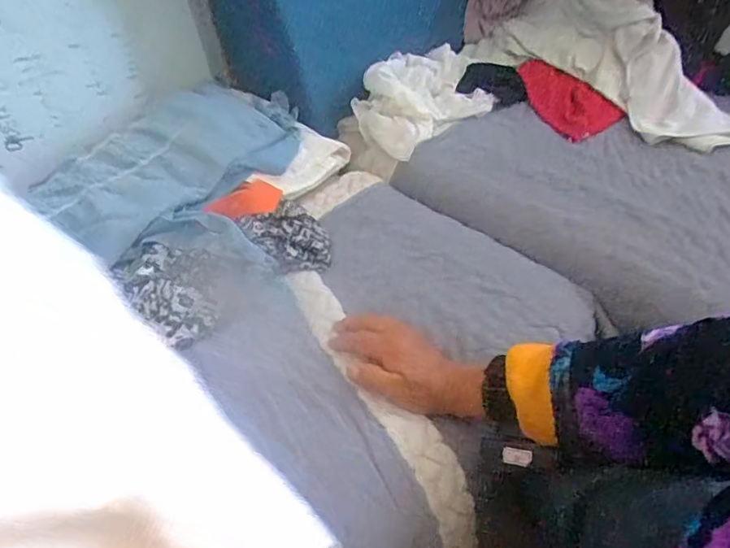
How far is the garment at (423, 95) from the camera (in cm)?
81.4
